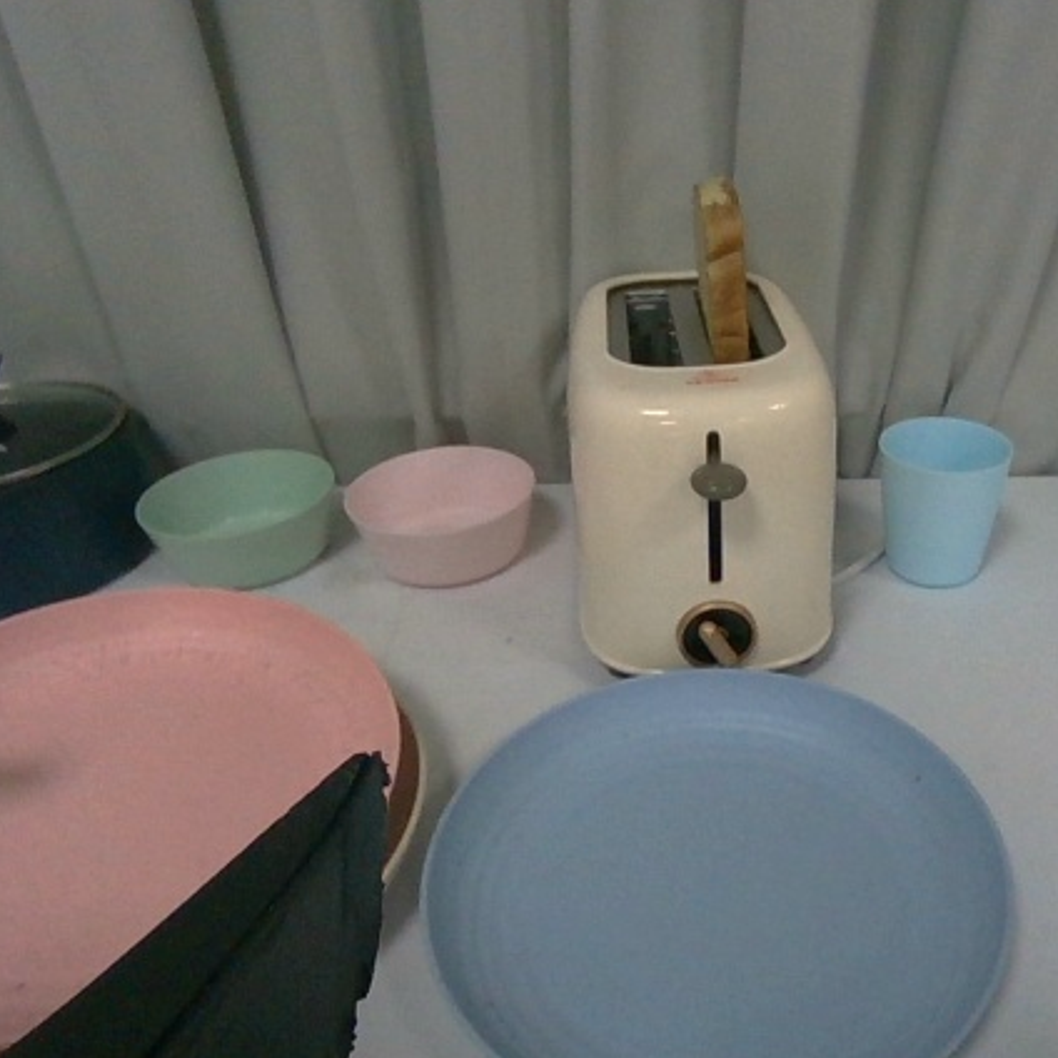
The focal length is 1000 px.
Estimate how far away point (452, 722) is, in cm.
49.8
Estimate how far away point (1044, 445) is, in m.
0.690
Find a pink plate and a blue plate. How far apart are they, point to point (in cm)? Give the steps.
Pink plate: at (108, 797), depth ≈ 44.6 cm
Blue plate: at (722, 899), depth ≈ 39.3 cm
Difference across the image ≈ 27.6 cm
Depth difference = 44.6 − 39.3 = 5.3 cm
Total distance = √(difference across the image² + depth difference²) = √(27.6² + 5.3²) = 28.1 cm
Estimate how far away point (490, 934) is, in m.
0.374
